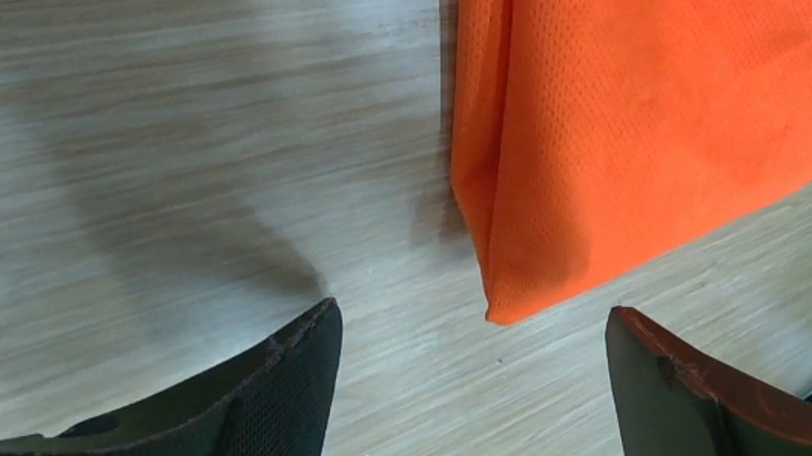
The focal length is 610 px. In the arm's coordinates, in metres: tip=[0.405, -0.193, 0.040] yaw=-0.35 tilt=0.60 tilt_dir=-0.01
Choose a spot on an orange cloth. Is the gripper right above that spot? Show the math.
Orange cloth: at (693, 36)
Going straight down, the gripper lands at: (430, 255)
Gap right in the picture: about 0.066 m
Gap up in the picture: about 0.054 m
Picture right, in the arm's axes = (cos(yaw), sin(yaw)) = (cos(-0.35), sin(-0.35)) = (0.939, -0.343)
Picture up, in the arm's axes = (-sin(yaw), cos(yaw)) = (0.343, 0.939)
Move = gap right * picture right + gap up * picture up = 0.066 * (0.939, -0.343) + 0.054 * (0.343, 0.939) = (0.080, 0.028) m
Target = tip + move = (0.405, -0.193) + (0.080, 0.028) = (0.485, -0.165) m
Length of the move = sqrt(0.080^2 + 0.028^2) = 0.085 m
Lined up (within 0.02 m)? 0.085 >= 0.02, so no
